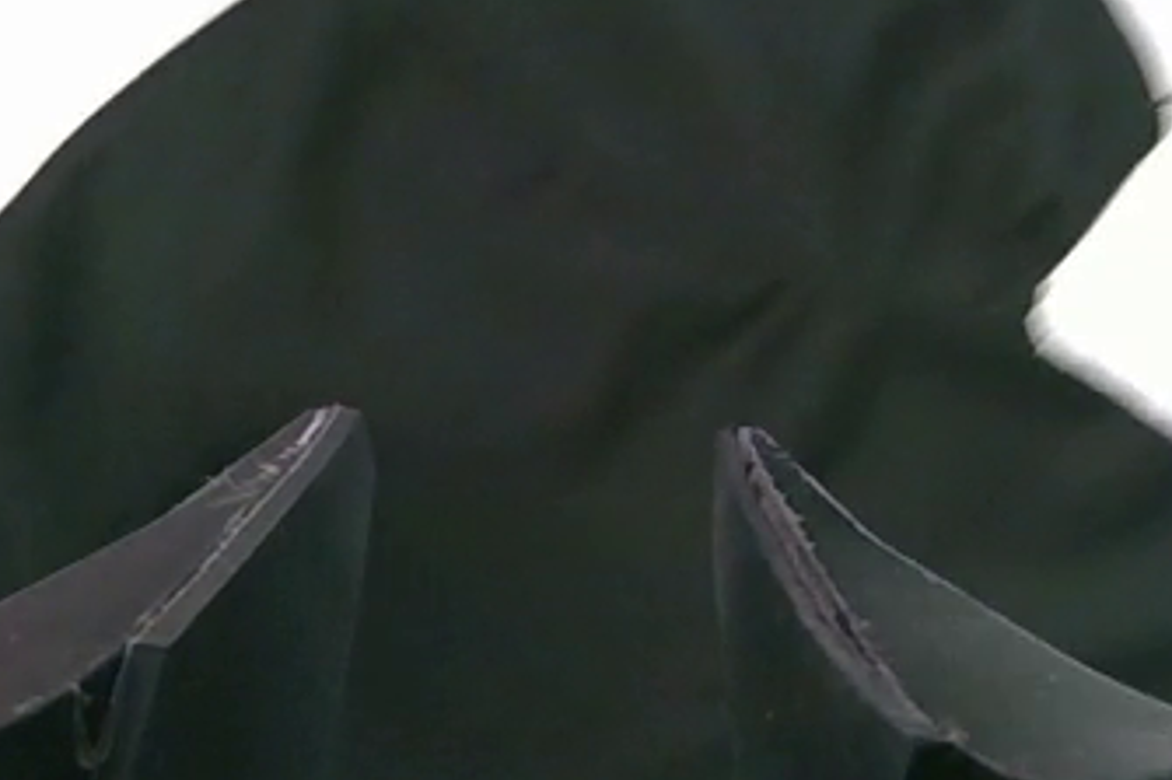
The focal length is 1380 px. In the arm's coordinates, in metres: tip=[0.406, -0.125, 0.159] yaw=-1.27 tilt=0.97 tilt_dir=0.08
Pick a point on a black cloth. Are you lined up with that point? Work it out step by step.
Black cloth: at (708, 103)
Where the gripper would land, going straight down: (353, 411)
Offset right in the picture ≈ 0.074 m
Offset up in the picture ≈ 0.067 m
Picture right, in the arm's axes = (cos(yaw), sin(yaw)) = (cos(-1.27), sin(-1.27)) = (0.296, -0.955)
Picture up, in the arm's axes = (-sin(yaw), cos(yaw)) = (0.955, 0.296)
Move = offset right × picture right + offset up × picture up = 0.074 × (0.296, -0.955) + 0.067 × (0.955, 0.296) = (0.086, -0.051) m
Target = tip + move = (0.406, -0.125) + (0.086, -0.051) = (0.492, -0.176) m
Distance to move = √(0.086² + (-0.051)²) = 0.100 m
Lined up (within 0.02 m)? 0.100 ≥ 0.02, so no
